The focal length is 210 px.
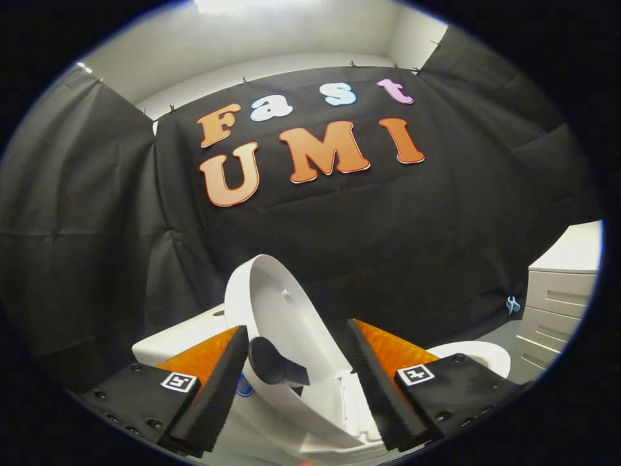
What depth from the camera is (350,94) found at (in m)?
0.980

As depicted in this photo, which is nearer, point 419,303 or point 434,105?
point 419,303

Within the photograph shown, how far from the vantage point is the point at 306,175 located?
0.926m

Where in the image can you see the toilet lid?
[288,316]

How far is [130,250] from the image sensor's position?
2.481 ft

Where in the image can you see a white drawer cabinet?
(560, 298)

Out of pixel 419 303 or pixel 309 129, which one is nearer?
pixel 419 303

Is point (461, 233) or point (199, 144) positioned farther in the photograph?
point (199, 144)

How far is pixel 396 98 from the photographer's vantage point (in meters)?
0.971

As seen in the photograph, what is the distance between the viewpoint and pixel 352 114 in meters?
0.961

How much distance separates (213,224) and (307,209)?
1.560ft

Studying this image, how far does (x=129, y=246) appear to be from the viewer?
75.9 centimetres

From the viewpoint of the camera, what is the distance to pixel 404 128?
940mm

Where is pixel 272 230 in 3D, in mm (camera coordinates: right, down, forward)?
(-169, -12, 921)

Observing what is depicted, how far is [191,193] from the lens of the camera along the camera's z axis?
3.344ft

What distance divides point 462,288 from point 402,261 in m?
0.405

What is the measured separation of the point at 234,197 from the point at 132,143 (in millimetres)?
849

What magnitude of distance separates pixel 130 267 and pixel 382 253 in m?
1.178

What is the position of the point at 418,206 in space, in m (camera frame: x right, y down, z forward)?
(0.504, -0.142, 0.889)
